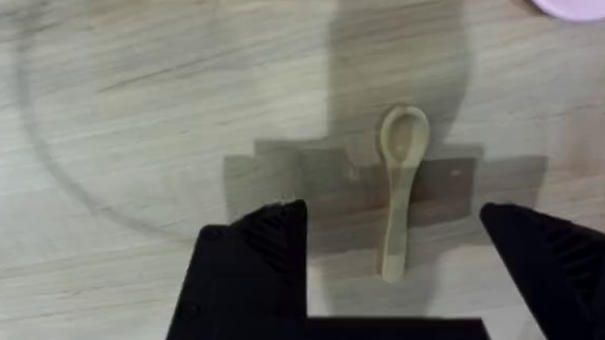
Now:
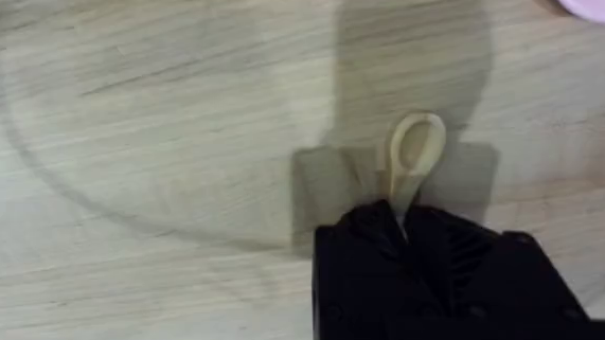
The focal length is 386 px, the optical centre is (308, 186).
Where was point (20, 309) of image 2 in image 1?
[34, 299]
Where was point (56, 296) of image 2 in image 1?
[69, 285]
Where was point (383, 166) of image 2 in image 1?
[378, 158]
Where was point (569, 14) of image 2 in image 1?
[543, 14]
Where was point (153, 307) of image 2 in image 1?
[160, 296]
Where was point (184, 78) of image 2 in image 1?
[194, 75]
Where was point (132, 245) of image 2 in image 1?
[142, 234]
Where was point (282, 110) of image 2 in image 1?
[283, 104]
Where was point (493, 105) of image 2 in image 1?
[477, 98]
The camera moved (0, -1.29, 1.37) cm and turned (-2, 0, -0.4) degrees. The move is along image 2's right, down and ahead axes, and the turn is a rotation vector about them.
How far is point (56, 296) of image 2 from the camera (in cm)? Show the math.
Same point in image 1: (69, 285)
Lens distortion: small
Without the rotation = (69, 285) rotated by (2, 0, 0.4) degrees = (70, 269)
Shift in y = 269 - 296 = -27 px
Pixels from centre = 269 - 186 = 83 px
Depth = (focal length · move down - pixels from centre · move ahead) / shift = (386 · (-1.29) - 83 · 1.37) / (-27) = (-497.94 - 113.71) / (-27) = -611.65 / (-27) = 22.7 cm
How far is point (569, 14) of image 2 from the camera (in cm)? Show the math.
Same point in image 1: (543, 14)
Lens distortion: small
Without the rotation = (543, 14) rotated by (2, 0, 0.4) degrees = (548, -1)
Shift in x = 548 - 569 = -21 px
Pixels from centre = 548 - 308 = 240 px
Depth = (focal length · move right - pixels from centre · move ahead) / shift = (386 · 0 - 240 · 1.37) / (-21) = (0 - 328.8) / (-21) = -328.8 / (-21) = 15.7 cm
